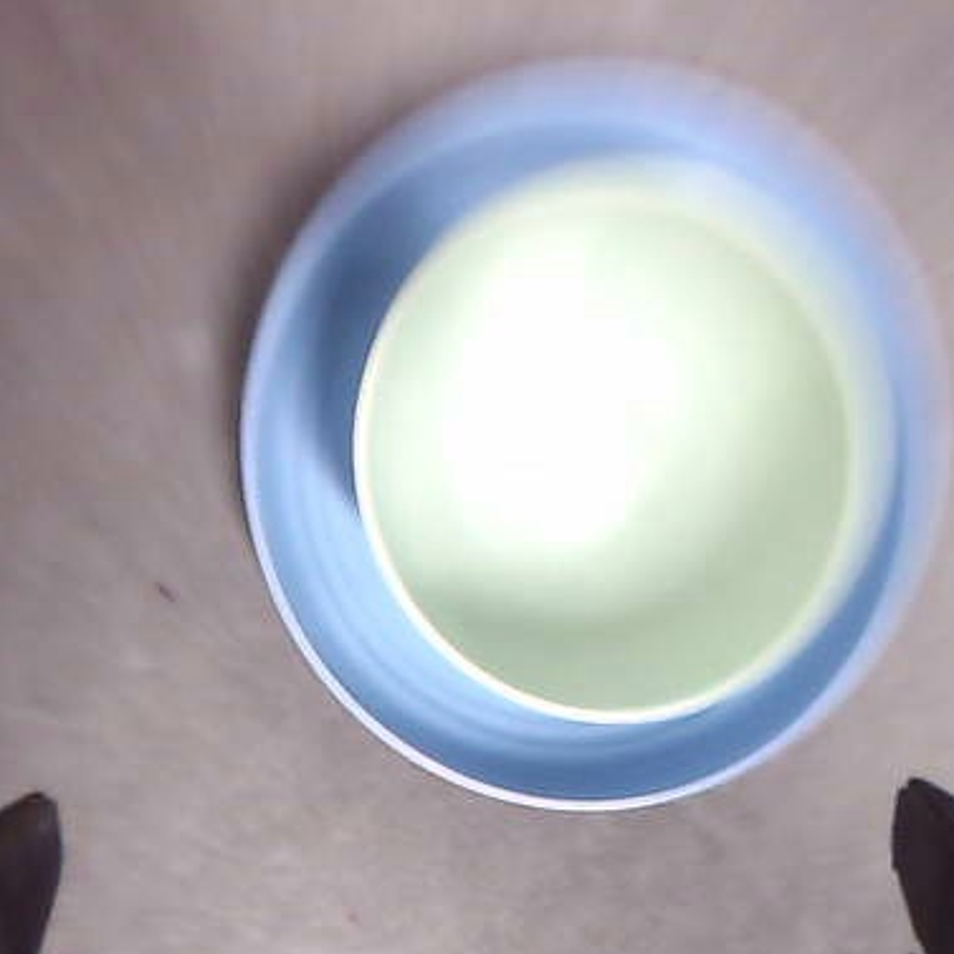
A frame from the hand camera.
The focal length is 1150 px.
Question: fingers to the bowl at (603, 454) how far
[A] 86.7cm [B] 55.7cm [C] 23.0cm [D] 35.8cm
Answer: [C]

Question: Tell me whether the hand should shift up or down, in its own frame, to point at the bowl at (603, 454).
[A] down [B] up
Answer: [A]

